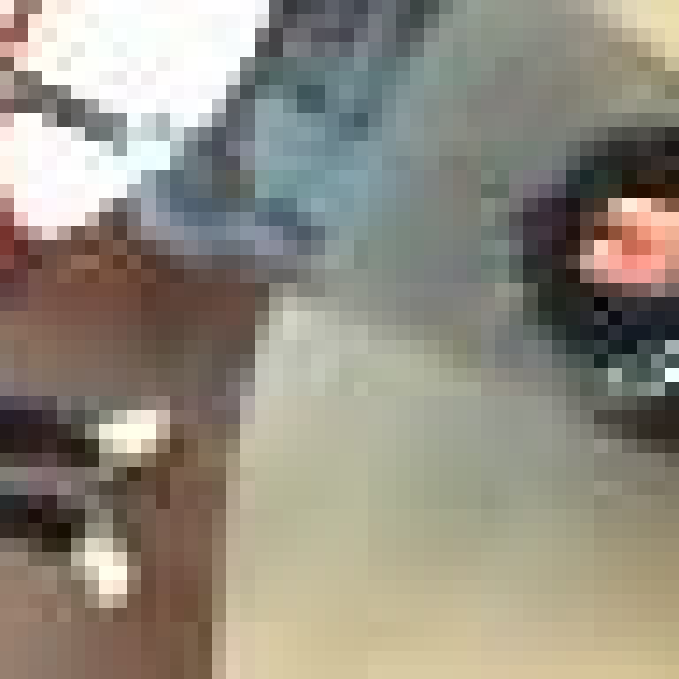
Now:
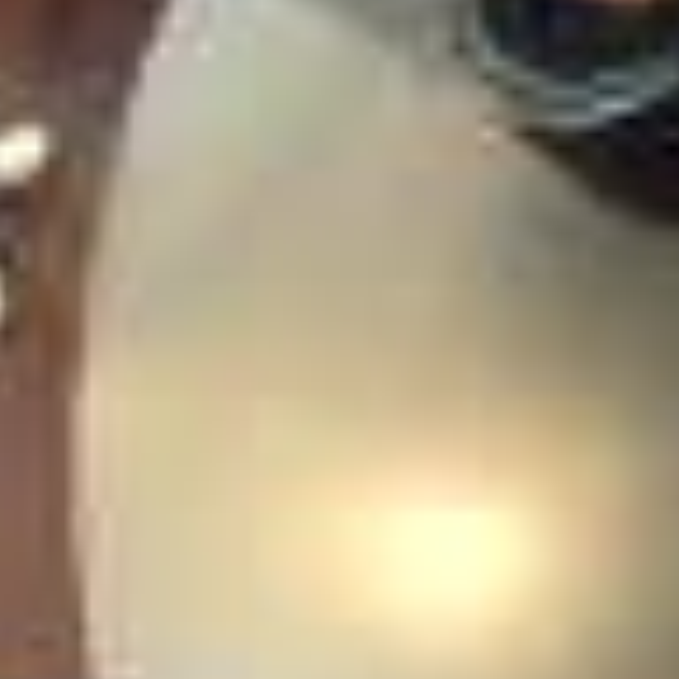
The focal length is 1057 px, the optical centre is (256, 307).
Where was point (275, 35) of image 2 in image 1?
[360, 339]
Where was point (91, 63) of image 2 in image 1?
[203, 345]
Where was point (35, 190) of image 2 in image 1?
[155, 469]
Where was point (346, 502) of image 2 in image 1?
out of view
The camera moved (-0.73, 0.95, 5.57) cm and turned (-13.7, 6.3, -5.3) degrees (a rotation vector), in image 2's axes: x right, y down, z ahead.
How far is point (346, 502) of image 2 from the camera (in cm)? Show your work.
In image 1: out of view, so can't triangulate
Depth by eye ~ 43.1 cm
